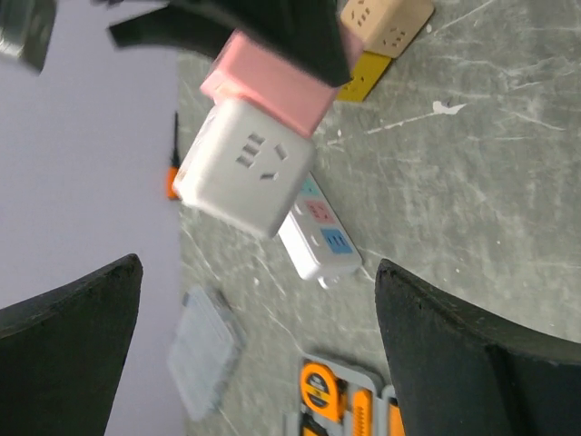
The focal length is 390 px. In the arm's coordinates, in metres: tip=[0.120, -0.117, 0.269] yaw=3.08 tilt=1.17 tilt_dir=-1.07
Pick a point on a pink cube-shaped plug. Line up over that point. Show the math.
Pink cube-shaped plug: pixel (251, 74)
Where the gripper would land: (525, 245)
Gap right in the picture ≈ -0.031 m
Gap up in the picture ≈ 0.086 m
Picture right, in the arm's axes = (cos(yaw), sin(yaw)) = (cos(3.08), sin(3.08)) = (-0.998, 0.062)
Picture up, in the arm's axes = (-sin(yaw), cos(yaw)) = (-0.062, -0.998)
Move = gap right × picture right + gap up × picture up = -0.031 × (-0.998, 0.062) + 0.086 × (-0.062, -0.998) = (0.026, -0.088) m
Target = tip + move = (0.120, -0.117) + (0.026, -0.088) = (0.146, -0.205) m
Distance to move = √(0.026² + (-0.088)²) = 0.092 m
Lined up to begin with (within 0.02 m)? 0.092 ≥ 0.02, so no
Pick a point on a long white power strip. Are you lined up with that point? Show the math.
Long white power strip: pixel (321, 250)
Where the gripper would land: (525, 245)
Gap right in the picture ≈ -0.168 m
Gap up in the picture ≈ -0.011 m
Picture right, in the arm's axes = (cos(yaw), sin(yaw)) = (cos(3.08), sin(3.08)) = (-0.998, 0.062)
Picture up, in the arm's axes = (-sin(yaw), cos(yaw)) = (-0.062, -0.998)
Move = gap right × picture right + gap up × picture up = -0.168 × (-0.998, 0.062) + (-0.011) × (-0.062, -0.998) = (0.168, 0.001) m
Target = tip + move = (0.120, -0.117) + (0.168, 0.001) = (0.288, -0.116) m
Distance to move = √(0.168² + 0.001²) = 0.168 m
Lined up (within 0.02 m)? 0.168 ≥ 0.02, so no
